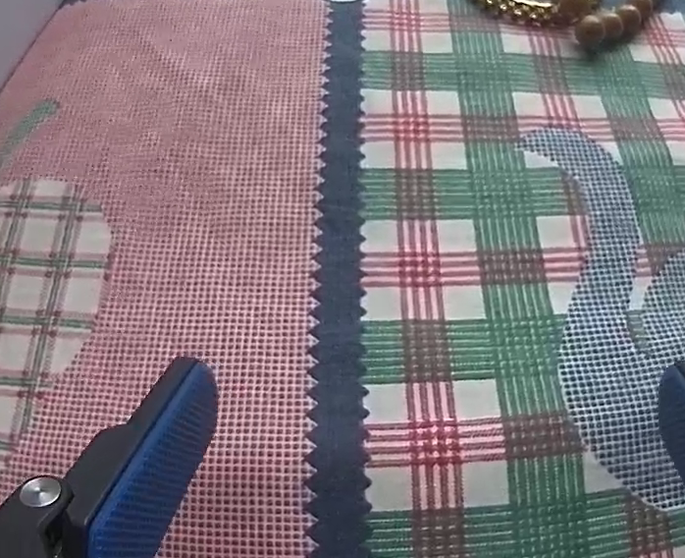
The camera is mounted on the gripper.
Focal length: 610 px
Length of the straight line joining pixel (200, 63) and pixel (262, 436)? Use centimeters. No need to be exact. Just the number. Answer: 12
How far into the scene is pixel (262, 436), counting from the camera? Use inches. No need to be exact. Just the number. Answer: 5
